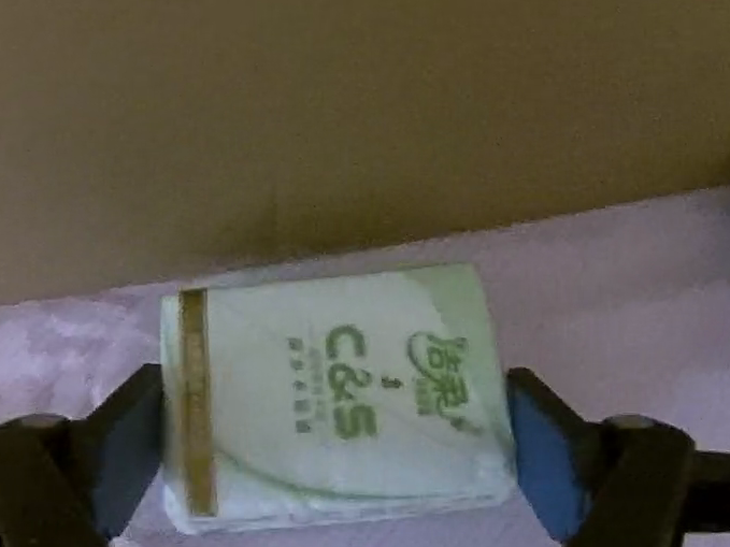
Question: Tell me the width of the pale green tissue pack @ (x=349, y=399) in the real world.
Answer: Roughly 5.9 centimetres

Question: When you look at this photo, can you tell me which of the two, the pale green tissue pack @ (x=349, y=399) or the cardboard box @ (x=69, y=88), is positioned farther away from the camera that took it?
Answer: The pale green tissue pack

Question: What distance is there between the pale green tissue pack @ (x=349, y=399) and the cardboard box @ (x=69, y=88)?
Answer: Roughly 6.9 centimetres

